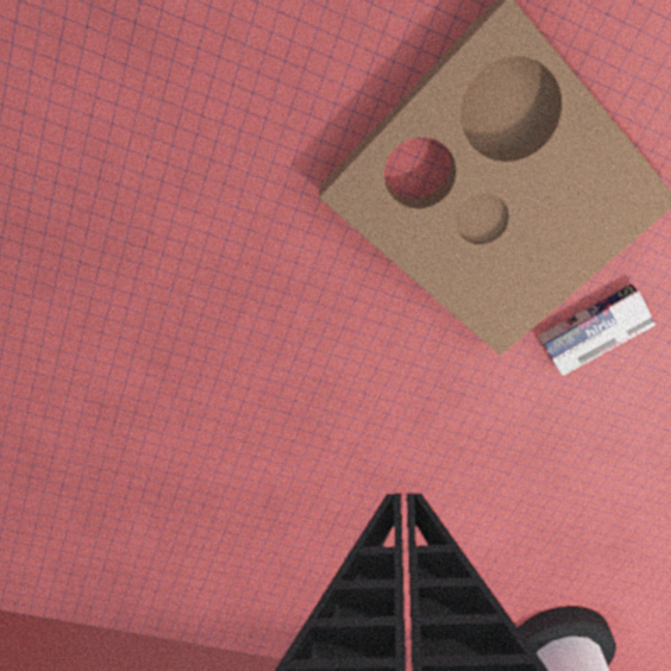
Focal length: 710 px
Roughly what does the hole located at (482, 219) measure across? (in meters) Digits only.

0.031

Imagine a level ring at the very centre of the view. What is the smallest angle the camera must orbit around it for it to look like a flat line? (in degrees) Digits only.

60

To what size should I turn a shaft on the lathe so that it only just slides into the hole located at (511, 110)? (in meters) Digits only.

0.054

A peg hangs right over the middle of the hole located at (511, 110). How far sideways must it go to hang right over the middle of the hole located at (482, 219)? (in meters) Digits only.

0.061

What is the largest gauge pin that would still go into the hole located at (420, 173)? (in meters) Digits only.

0.040

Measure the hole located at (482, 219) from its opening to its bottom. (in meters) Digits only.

0.005

